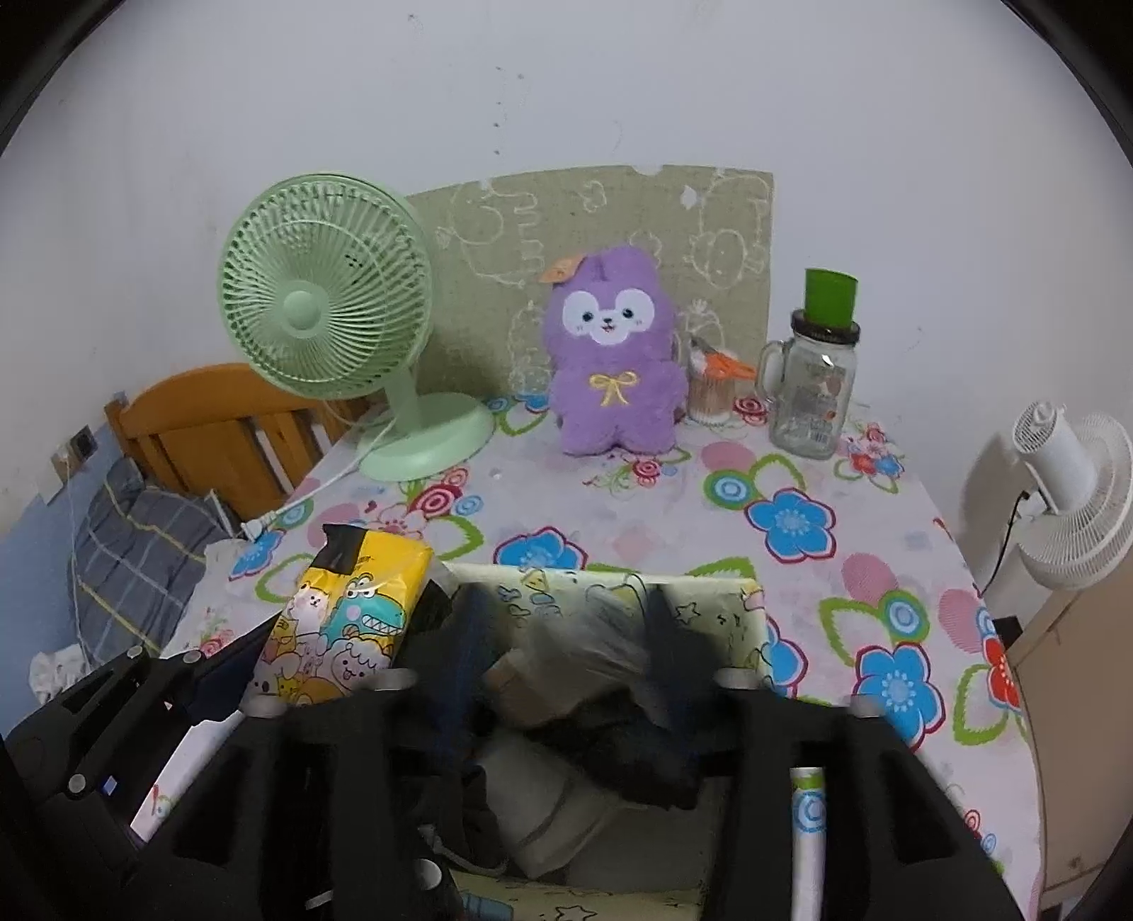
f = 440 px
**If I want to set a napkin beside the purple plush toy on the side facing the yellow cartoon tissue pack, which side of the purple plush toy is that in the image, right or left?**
left

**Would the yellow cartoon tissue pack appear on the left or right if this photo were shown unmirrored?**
left

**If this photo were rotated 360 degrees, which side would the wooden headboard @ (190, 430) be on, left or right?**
left

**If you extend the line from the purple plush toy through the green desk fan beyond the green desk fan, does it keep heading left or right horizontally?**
left

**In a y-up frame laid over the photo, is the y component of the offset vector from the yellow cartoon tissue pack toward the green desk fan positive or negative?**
positive

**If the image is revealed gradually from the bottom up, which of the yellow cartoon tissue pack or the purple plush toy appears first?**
the yellow cartoon tissue pack

